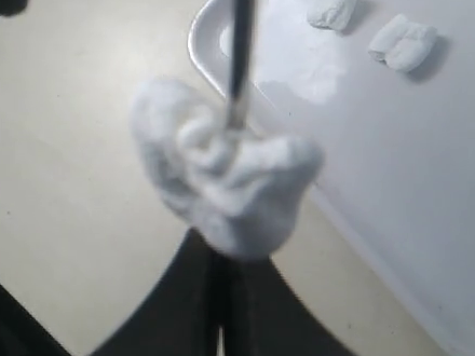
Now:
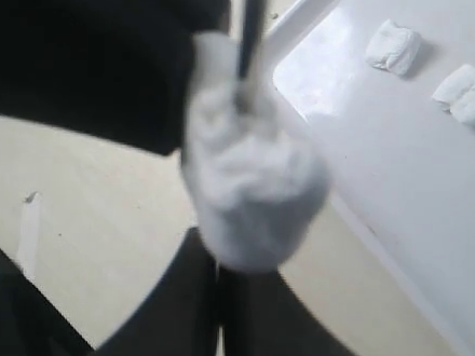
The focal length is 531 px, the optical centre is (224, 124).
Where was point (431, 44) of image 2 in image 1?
[368, 0]
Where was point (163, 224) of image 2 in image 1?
[112, 194]
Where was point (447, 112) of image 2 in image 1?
[382, 62]
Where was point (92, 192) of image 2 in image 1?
[41, 167]
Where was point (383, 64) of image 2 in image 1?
[324, 21]
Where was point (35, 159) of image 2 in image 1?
out of view
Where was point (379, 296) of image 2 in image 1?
[322, 245]
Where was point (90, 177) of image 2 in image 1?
[39, 153]
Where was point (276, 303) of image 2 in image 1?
on the gripper
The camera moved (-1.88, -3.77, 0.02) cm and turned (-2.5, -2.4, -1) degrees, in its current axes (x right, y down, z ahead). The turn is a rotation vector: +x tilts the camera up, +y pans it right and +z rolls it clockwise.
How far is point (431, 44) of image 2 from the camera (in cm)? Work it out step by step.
Same point in image 1: (368, 0)
Lens distortion: small
Corrected for the turn = (368, 0) rotated by (2.5, 2.4, 1) degrees = (396, -24)
Shift in y = -24 - 44 = -68 px
Pixels from centre = -24 - 124 = -148 px
Depth = (focal length * move down - pixels from centre * move ahead) / shift = (531 * (-3.77) - (-148) * 0.02) / (-68) = (-2001.87 - (-2.96)) / (-68) = -1998.91 / (-68) = 29.4 cm
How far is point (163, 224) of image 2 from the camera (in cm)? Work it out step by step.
Same point in image 1: (112, 194)
Lens distortion: small
Corrected for the turn = (112, 194) rotated by (2.5, 2.4, 1) degrees = (135, 168)
Shift in y = 168 - 224 = -56 px
Pixels from centre = 168 - 124 = 44 px
Depth = (focal length * move down - pixels from centre * move ahead) / shift = (531 * (-3.77) - 44 * 0.02) / (-56) = (-2001.87 - 0.88) / (-56) = -2002.75 / (-56) = 35.8 cm
